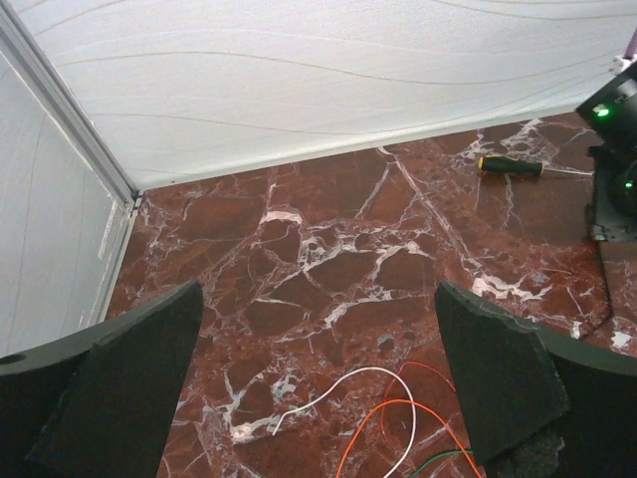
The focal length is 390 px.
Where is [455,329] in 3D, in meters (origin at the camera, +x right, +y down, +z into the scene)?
(0.045, 0.029, 0.128)

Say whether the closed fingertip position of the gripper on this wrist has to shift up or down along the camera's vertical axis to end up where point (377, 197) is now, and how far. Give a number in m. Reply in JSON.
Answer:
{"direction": "up", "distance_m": 0.079}

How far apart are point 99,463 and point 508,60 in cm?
67.3

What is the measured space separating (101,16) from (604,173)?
1.993ft

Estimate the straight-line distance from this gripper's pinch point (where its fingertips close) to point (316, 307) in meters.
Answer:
0.316

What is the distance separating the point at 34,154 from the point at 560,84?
777 millimetres

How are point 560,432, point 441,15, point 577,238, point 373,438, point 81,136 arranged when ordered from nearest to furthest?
1. point 560,432
2. point 373,438
3. point 577,238
4. point 441,15
5. point 81,136

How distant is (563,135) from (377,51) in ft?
1.014

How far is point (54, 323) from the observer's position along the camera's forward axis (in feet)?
1.602

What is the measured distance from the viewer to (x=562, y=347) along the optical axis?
3.30 inches

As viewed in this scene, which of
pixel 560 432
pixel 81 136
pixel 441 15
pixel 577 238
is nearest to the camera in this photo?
pixel 560 432

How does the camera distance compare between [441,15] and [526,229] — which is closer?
[526,229]

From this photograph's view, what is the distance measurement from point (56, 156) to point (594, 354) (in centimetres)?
64.9

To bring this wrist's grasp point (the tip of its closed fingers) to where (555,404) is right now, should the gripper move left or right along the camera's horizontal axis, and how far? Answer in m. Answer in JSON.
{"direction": "right", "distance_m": 0.051}

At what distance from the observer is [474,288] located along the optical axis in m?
0.443

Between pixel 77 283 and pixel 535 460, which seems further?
pixel 77 283

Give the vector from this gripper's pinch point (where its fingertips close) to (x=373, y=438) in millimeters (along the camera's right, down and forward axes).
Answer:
(56, 166, 209)

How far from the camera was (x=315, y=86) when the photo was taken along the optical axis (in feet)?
1.904

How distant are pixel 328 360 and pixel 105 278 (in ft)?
1.133

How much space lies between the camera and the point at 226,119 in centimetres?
60.8

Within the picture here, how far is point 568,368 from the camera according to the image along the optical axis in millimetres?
70

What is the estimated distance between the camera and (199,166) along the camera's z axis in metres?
0.663

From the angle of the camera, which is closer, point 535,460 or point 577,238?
point 535,460

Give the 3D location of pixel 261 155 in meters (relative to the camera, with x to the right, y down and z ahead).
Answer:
(-0.098, -0.142, 0.656)

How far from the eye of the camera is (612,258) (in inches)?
17.29

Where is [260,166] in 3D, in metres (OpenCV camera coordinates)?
(-0.099, -0.122, 0.649)

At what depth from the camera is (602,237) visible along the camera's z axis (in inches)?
15.03
